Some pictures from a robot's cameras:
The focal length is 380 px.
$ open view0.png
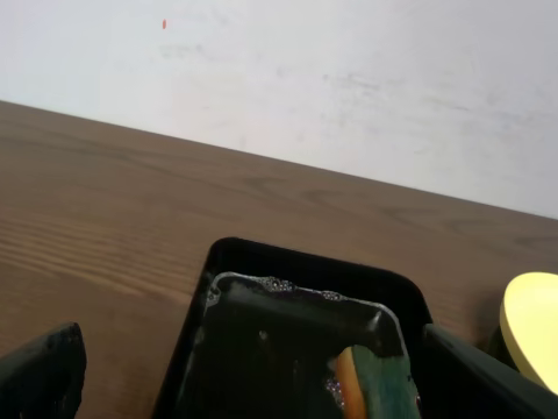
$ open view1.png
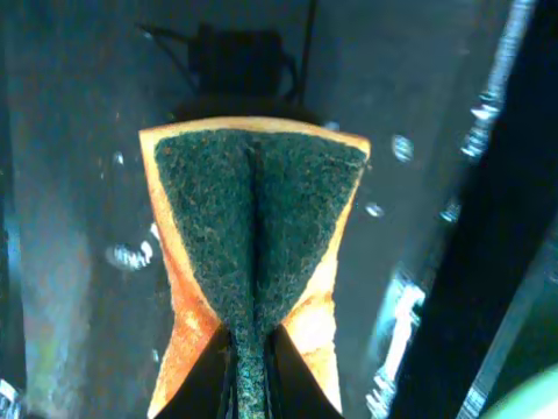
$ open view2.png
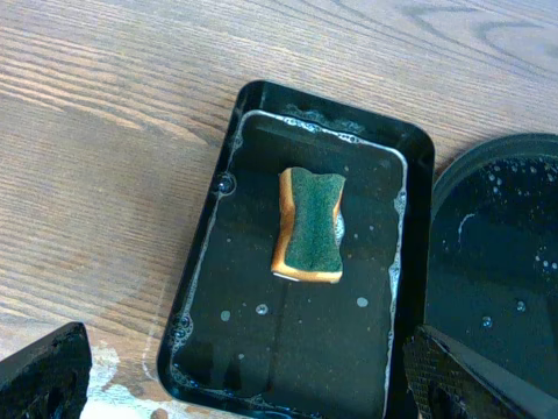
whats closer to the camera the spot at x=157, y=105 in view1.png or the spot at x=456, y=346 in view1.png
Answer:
The spot at x=157, y=105 in view1.png
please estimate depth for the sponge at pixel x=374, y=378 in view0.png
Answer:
259 millimeters
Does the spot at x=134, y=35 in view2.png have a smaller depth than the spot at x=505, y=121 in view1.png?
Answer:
No
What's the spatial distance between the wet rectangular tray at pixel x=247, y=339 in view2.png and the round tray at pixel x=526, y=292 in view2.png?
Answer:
263 millimeters
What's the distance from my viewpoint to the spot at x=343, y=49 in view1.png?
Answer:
120 millimeters
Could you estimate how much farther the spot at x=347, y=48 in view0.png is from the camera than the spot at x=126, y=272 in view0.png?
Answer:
173 millimeters
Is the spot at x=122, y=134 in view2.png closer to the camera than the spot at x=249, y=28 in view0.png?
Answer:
Yes
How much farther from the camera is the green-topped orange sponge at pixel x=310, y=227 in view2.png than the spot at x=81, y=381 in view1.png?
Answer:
151 millimeters
